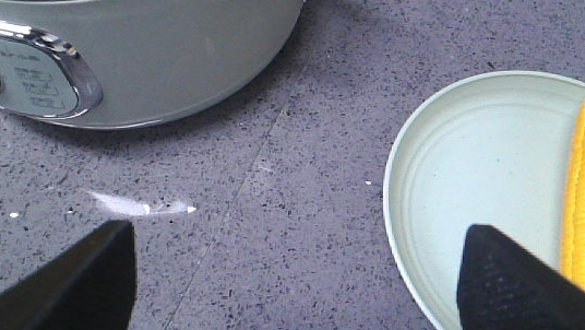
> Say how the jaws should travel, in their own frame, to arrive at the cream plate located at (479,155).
Right 11.6 cm, down 7.4 cm, forward 22.2 cm.
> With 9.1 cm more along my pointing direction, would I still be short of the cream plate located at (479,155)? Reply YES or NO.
YES.
